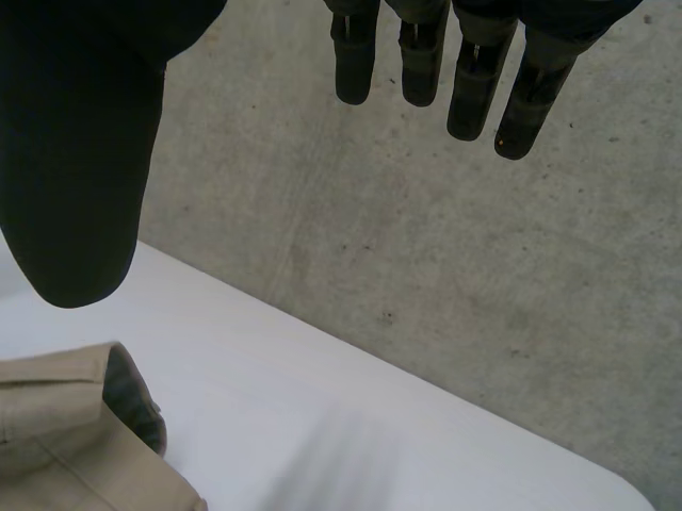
Guess how far the surface at (307, 143) is from the lens.
[1] 259 mm
[2] 425 mm
[3] 700 mm
=> [3]
Guess how far the surface at (302, 69) is from the lens.
[1] 330 mm
[2] 475 mm
[3] 684 mm
=> [3]
what is distance of the surface at (507, 477) to the camera
[1] 147 mm
[2] 522 mm
[3] 981 mm
[4] 277 mm
=> [2]
Estimate the camera's range to the surface at (666, 164).
[1] 823 mm
[2] 558 mm
=> [2]
How far is the surface at (302, 69) from the surface at (307, 143)?
[1] 26 mm
[2] 56 mm
[3] 118 mm
[4] 12 mm
=> [3]
Answer this for the image: the surface at (260, 43) closer to the camera than the surface at (602, 82)?
[1] No
[2] Yes
=> [1]
Less than 1600 mm between the lens and the surface at (215, 179)?
[1] Yes
[2] No
=> [1]
